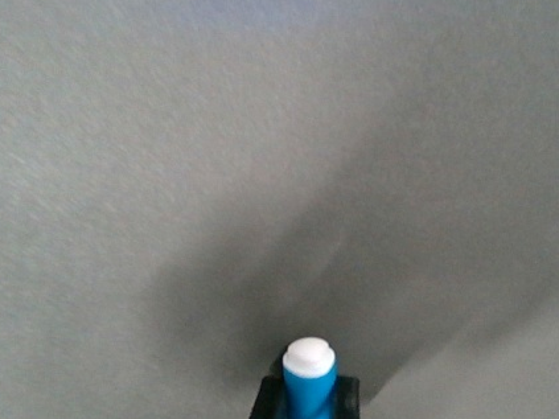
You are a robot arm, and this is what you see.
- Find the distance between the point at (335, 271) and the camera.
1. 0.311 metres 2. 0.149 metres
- 2. 0.149 metres
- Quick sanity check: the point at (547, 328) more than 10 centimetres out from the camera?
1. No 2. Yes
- 2. Yes
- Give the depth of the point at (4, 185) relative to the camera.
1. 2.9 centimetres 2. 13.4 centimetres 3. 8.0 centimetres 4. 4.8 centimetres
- 2. 13.4 centimetres
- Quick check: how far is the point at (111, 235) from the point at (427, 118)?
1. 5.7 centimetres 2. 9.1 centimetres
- 2. 9.1 centimetres
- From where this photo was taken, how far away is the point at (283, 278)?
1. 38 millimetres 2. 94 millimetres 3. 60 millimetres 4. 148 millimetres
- 4. 148 millimetres
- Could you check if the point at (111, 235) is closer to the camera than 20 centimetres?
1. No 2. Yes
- 2. Yes
